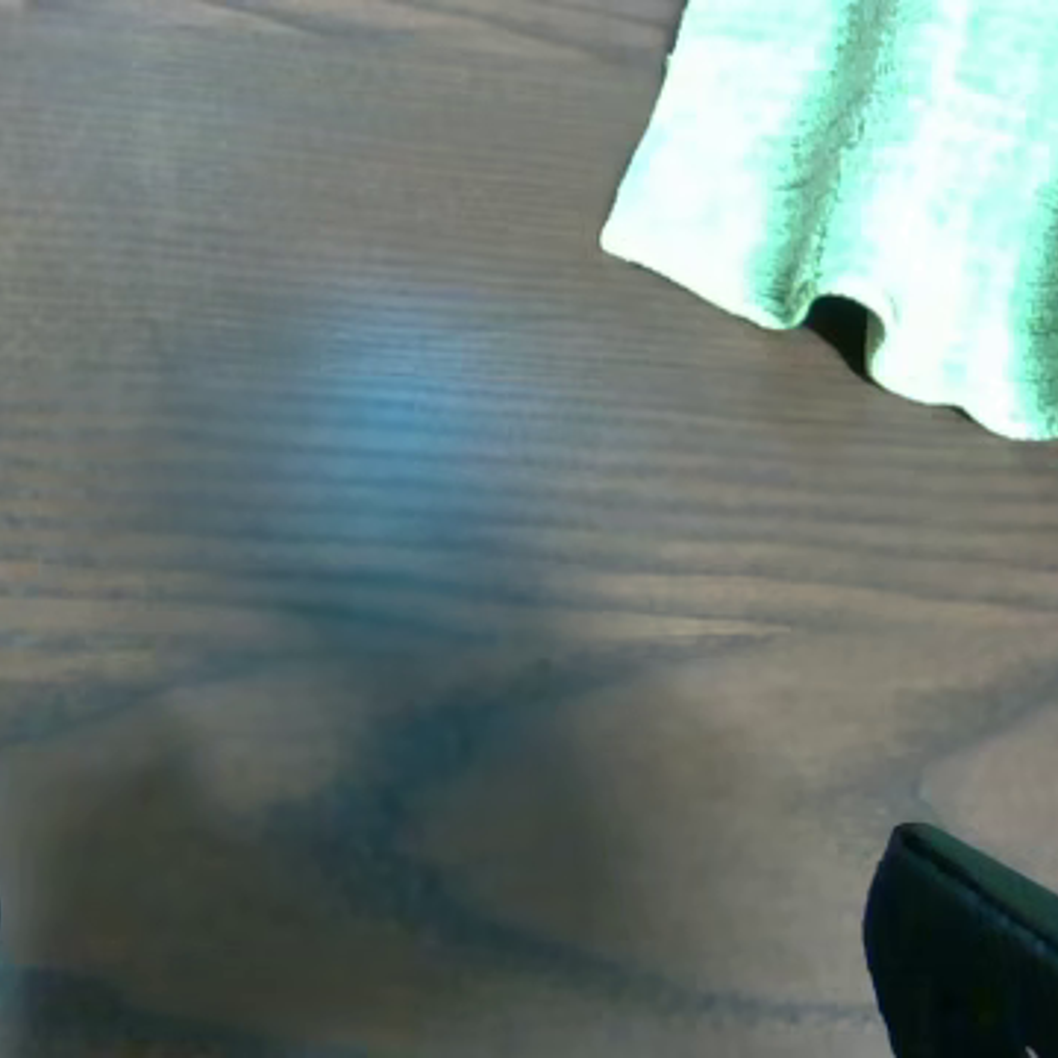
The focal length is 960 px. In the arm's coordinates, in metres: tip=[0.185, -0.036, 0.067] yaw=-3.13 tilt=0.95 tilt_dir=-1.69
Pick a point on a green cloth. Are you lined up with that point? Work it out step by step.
Green cloth: pixel (974, 163)
Going straight down, the gripper lands at: (331, 935)
Offset right in the image ≈ 0.165 m
Offset up in the image ≈ 0.198 m
Image right, in the arm's axes = (cos(yaw), sin(yaw)) = (cos(-3.13), sin(-3.13)) = (-1.000, -0.012)
Image up, in the arm's axes = (-sin(yaw), cos(yaw)) = (0.012, -1.000)
Move = offset right × image right + offset up × image up = 0.165 × (-1.000, -0.012) + 0.198 × (0.012, -1.000) = (-0.163, -0.200) m
Target = tip + move = (0.185, -0.036) + (-0.163, -0.200) = (0.022, -0.236) m
Length of the move = √((-0.163)² + (-0.200)²) = 0.258 m
Lined up (within 0.02 m)? 0.258 ≥ 0.02, so no
